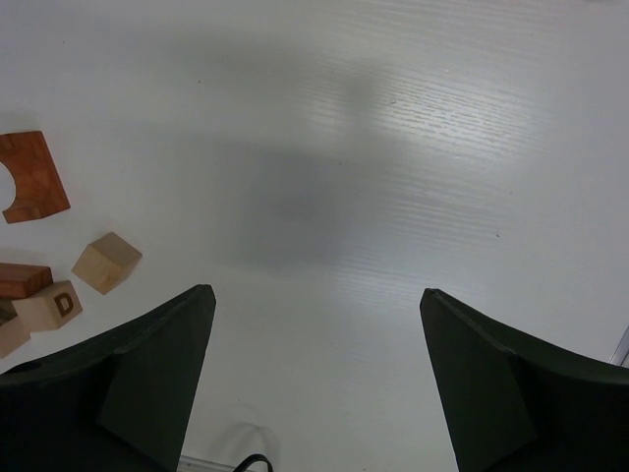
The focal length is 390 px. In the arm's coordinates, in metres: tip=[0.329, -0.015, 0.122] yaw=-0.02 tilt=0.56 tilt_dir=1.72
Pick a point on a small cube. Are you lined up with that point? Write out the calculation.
Small cube: pixel (108, 261)
Spot straight below the gripper: (335, 213)
Error right in the image ~ -0.163 m
Error up in the image ~ -0.032 m
Image right, in the arm's axes = (cos(yaw), sin(yaw)) = (cos(-0.02), sin(-0.02)) = (1.000, -0.020)
Image up, in the arm's axes = (-sin(yaw), cos(yaw)) = (0.020, 1.000)
Move = error right * image right + error up * image up = -0.163 * (1.000, -0.020) + (-0.032) * (0.020, 1.000) = (-0.164, -0.029) m
Goal = tip + move = (0.329, -0.015) + (-0.164, -0.029) = (0.165, -0.044) m
Length of the move = sqrt((-0.164)**2 + (-0.029)**2) = 0.167 m
Lined up (within 0.02 m)? 0.167 >= 0.02, so no
